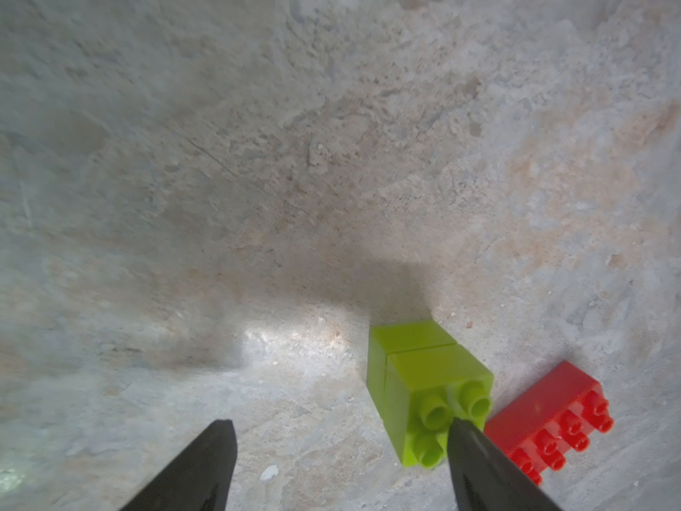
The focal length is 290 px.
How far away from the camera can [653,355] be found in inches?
6.87

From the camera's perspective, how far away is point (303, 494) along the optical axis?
5.42 inches

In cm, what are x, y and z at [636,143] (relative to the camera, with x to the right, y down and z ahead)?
(13.1, -4.6, 12.6)

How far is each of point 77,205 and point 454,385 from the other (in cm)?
12.7

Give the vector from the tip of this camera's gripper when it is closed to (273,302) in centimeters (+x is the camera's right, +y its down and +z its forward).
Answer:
(-2.6, -3.8, 1.5)

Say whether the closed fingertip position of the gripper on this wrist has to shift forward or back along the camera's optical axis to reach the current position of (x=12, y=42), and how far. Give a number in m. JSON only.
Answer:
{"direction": "back", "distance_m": 0.019}

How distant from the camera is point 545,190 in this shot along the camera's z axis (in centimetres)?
12.2

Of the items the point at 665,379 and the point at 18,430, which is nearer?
the point at 18,430

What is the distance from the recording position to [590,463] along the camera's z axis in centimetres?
19.4

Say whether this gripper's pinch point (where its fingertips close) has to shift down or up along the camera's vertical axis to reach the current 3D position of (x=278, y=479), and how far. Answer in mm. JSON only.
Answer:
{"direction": "down", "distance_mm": 45}

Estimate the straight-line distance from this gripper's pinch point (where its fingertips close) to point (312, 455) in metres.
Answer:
0.054

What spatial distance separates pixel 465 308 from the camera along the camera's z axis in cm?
13.0

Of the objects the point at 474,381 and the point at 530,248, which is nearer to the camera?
the point at 474,381

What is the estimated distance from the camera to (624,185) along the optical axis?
131 millimetres

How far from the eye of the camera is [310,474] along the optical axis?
0.135m

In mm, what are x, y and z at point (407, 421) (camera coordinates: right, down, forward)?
(22, 50, 90)

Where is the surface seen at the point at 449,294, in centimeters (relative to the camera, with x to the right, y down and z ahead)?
(4.9, 1.7, 12.6)

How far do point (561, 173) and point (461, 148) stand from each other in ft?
0.166

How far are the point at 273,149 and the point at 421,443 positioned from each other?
4.02 inches

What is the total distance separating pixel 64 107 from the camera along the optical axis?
0.079 meters

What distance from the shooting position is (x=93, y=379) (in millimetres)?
100

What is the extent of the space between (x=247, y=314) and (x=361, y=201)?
5.8cm

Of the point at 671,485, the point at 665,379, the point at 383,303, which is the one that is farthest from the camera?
the point at 671,485

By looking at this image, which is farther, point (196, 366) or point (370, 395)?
point (370, 395)

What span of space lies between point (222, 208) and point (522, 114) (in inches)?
4.53

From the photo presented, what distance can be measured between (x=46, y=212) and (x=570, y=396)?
0.227 meters

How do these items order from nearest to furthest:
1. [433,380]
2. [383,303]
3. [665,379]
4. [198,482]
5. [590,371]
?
[198,482] → [433,380] → [383,303] → [590,371] → [665,379]
